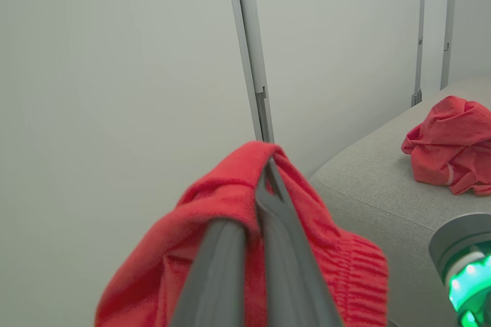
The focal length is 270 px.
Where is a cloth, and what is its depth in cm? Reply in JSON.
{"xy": [465, 148], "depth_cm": 42.3}
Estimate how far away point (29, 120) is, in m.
0.43
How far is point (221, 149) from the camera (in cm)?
71.4
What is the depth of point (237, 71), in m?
0.70
